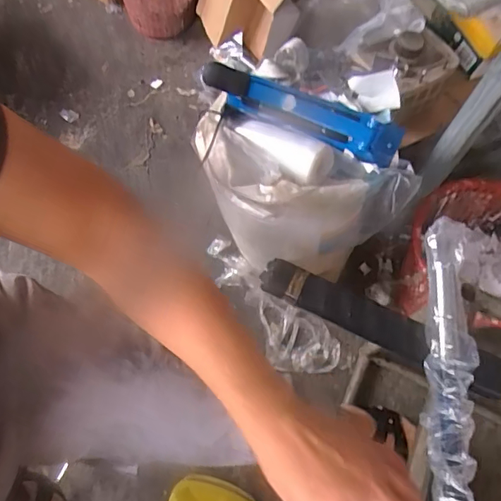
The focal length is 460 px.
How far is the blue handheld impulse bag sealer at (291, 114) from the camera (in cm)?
72.4
